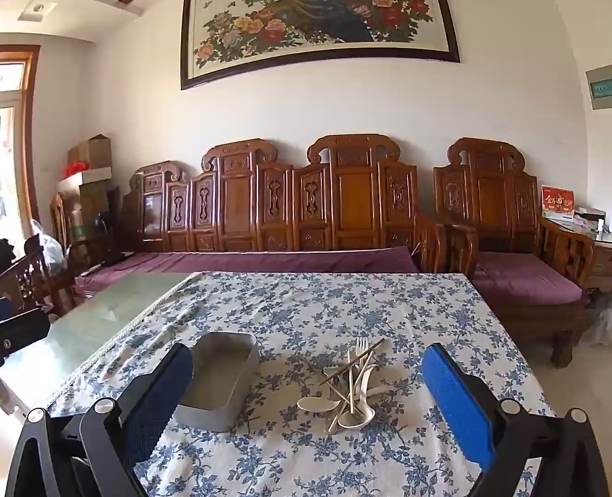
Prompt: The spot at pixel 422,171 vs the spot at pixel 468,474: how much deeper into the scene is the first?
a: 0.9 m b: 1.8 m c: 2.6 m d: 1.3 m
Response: d: 1.3 m

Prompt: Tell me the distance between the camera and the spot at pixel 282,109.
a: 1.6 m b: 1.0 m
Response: a: 1.6 m

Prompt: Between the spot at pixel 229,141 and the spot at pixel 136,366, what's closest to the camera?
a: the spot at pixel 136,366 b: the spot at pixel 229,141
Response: a: the spot at pixel 136,366

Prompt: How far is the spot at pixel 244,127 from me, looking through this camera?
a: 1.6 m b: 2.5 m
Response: a: 1.6 m

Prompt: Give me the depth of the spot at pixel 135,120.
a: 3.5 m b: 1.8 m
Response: b: 1.8 m

